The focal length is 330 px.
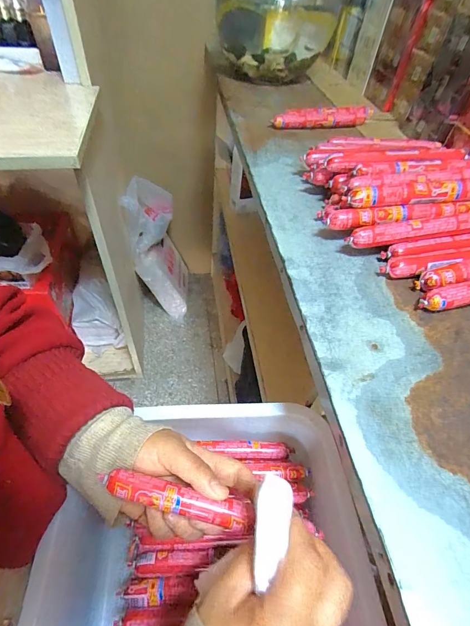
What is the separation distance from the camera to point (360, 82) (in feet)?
2.364

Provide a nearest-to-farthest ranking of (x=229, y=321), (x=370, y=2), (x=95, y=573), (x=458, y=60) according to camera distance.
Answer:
(x=95, y=573)
(x=458, y=60)
(x=370, y=2)
(x=229, y=321)

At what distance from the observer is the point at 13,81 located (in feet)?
2.167

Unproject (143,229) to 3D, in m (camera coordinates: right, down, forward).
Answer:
(-0.294, -0.263, 1.034)

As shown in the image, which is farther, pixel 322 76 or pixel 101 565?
pixel 322 76

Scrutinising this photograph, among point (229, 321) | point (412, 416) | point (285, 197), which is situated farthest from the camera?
point (229, 321)

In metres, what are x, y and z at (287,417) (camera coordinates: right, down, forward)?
(0.053, 0.108, 0.335)

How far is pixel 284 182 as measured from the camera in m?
0.433

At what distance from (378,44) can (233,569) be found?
2.833 ft

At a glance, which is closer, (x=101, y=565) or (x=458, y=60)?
(x=101, y=565)

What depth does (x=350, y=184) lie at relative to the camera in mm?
342

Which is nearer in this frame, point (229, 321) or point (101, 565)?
point (101, 565)

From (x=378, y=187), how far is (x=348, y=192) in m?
0.028

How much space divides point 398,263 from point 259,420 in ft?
0.668

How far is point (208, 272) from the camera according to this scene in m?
1.431

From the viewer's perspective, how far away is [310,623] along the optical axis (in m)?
0.164

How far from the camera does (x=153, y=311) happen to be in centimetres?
131.6

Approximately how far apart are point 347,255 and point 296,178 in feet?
0.528

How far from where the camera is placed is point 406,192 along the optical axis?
336mm

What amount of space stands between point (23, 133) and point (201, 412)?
1.704 ft

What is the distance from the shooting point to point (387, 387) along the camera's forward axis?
23.9cm

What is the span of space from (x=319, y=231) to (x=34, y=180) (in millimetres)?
1026

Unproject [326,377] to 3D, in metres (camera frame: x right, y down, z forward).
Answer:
(0.066, 0.048, 0.241)
